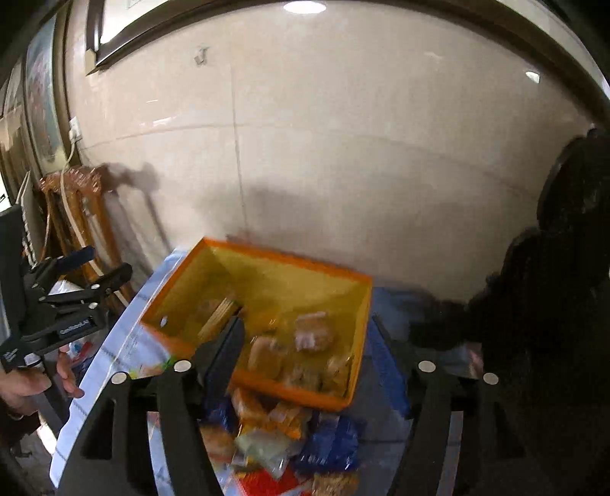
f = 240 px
In this photo, of the spot at 339,227 and the spot at 355,450, the one closer to the camera is the spot at 355,450.
The segment joining the spot at 205,86 and the spot at 355,450 has a length of 59.3 cm.
Looking at the spot at 398,236 and the spot at 337,148, the one further back is the spot at 398,236.
The estimated depth of the spot at 392,219 from the camera is 35.6 cm.
